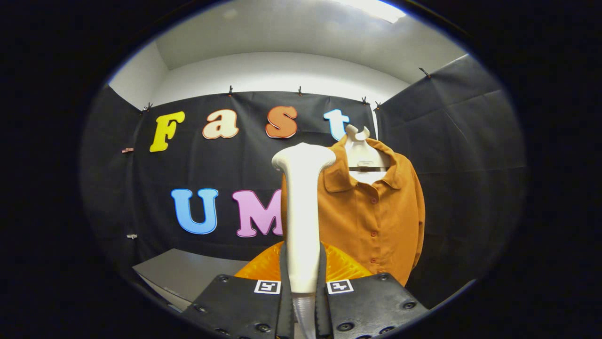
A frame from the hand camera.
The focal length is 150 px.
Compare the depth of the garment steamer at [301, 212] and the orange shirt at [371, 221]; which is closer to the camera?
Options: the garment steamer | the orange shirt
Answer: the garment steamer
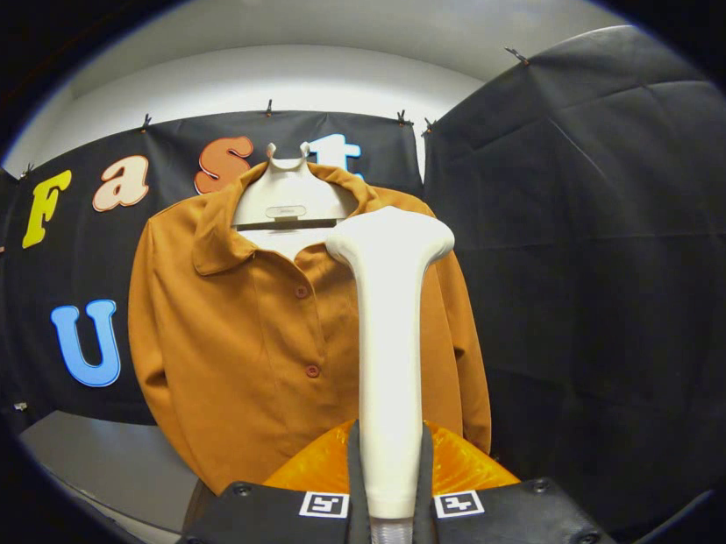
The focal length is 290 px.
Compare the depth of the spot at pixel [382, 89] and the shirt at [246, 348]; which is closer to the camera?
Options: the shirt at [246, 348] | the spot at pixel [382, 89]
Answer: the shirt at [246, 348]
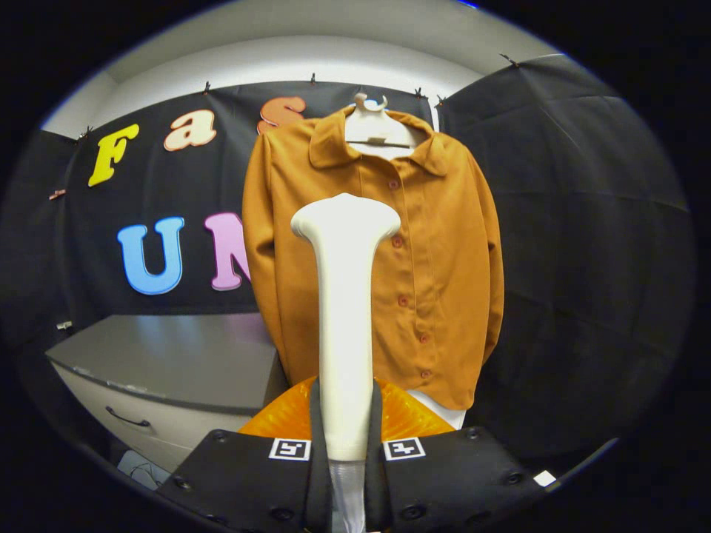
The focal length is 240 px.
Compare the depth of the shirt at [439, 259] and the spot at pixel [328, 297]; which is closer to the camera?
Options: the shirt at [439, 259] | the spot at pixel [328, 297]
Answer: the spot at pixel [328, 297]
